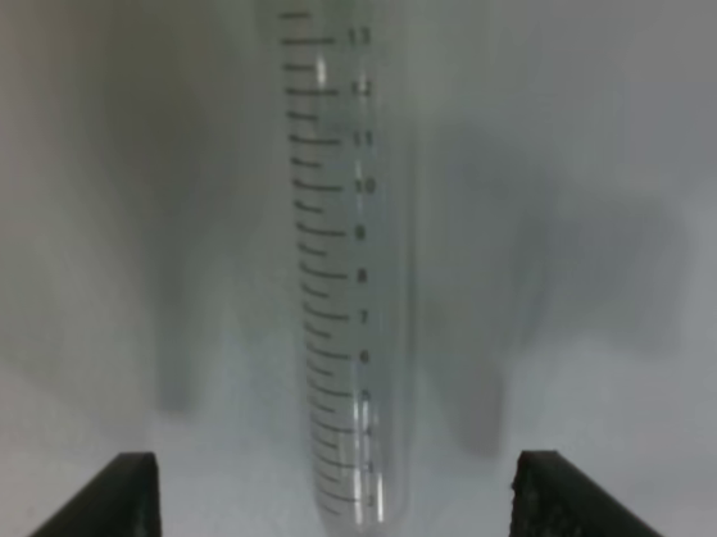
How much distance separates the camera from the test tube at (345, 321) (millimeters)?
130 mm.

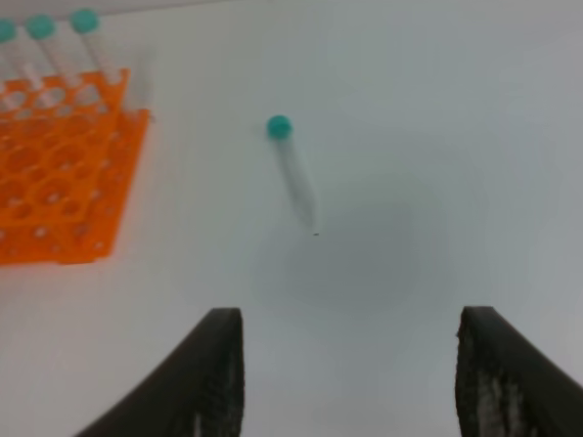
How much distance separates the camera from the rack at (57, 186) (millimeters)?
465 mm.

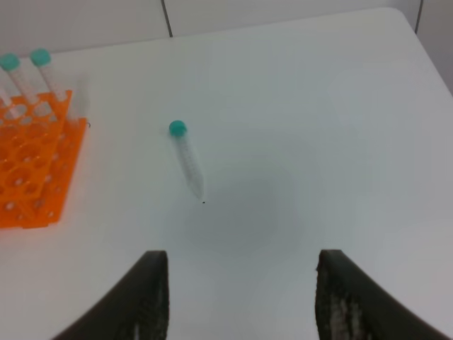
How much distance separates the camera from the test tube (millimeters)?
506 mm.

